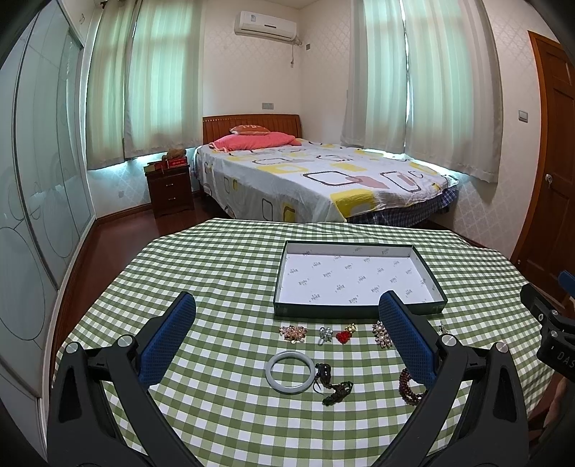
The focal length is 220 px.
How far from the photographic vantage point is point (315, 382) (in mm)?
252

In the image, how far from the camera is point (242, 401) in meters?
0.224

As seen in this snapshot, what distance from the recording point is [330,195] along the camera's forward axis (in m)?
0.737

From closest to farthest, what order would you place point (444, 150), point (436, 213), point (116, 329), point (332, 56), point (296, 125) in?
point (116, 329), point (444, 150), point (436, 213), point (332, 56), point (296, 125)

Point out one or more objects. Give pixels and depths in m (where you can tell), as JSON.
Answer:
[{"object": "red charm", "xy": [344, 335], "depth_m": 0.316}, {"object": "bed", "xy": [316, 180], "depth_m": 0.916}, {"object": "round table", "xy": [201, 273], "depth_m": 0.471}, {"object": "pale jade bangle", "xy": [289, 372]}, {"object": "dark cord pendant", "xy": [332, 386]}, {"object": "crystal brooch", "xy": [380, 332]}]

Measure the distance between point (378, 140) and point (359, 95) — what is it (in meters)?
0.528

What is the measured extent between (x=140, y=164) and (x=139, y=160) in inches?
2.02

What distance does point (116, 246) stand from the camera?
1.488 m

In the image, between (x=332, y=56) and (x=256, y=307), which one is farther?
(x=332, y=56)

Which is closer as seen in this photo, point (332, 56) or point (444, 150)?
point (444, 150)

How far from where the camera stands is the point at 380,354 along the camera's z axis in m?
0.286

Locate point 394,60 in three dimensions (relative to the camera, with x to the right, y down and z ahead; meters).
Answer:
(0.971, -1.564, 1.382)

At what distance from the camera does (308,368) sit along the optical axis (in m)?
0.276

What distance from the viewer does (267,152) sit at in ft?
5.791

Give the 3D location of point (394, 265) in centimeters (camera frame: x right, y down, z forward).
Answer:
(25.7, 8.1, 48.9)

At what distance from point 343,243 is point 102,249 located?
1.978 m

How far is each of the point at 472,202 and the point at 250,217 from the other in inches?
68.15

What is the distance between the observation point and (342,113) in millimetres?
2249
